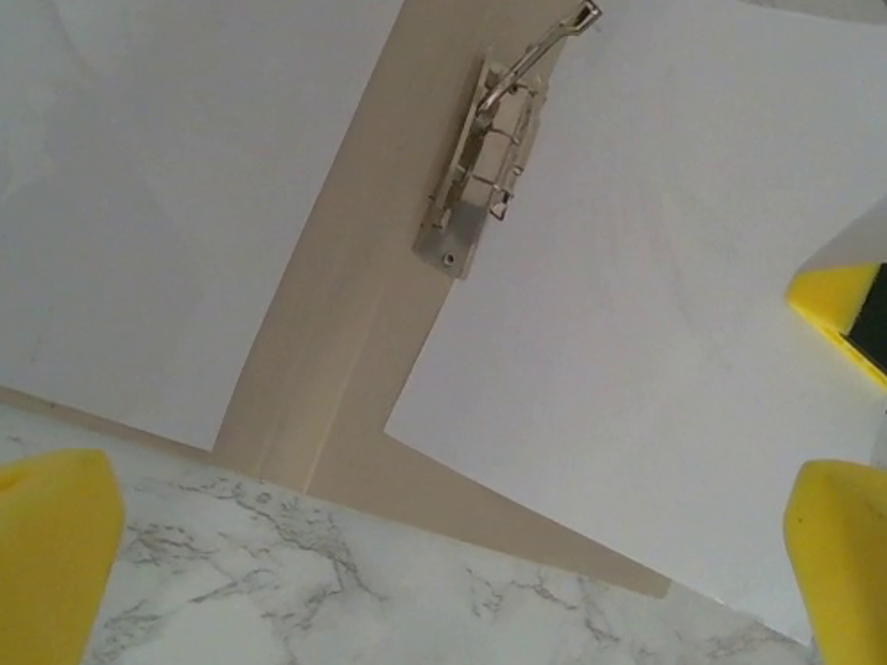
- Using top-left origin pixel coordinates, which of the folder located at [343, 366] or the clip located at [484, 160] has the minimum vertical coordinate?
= the clip
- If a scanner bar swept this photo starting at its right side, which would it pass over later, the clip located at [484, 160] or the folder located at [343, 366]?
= the folder
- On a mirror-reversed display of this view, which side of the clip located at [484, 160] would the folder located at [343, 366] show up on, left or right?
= right
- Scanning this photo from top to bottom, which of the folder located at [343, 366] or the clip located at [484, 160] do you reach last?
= the folder
